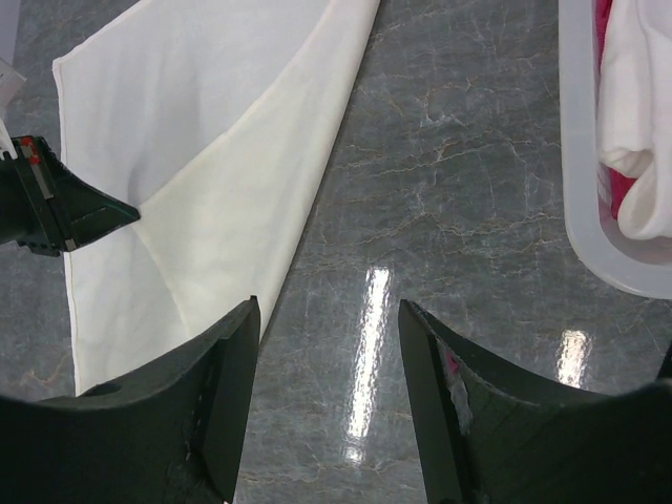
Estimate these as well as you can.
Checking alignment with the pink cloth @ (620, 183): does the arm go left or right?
right
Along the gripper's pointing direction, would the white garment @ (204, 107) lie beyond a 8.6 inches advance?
Yes.
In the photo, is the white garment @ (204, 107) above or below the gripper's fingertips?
Above.
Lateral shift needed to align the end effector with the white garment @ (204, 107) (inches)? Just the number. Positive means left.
+5.2
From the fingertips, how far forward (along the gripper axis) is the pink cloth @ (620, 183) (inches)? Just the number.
3.6
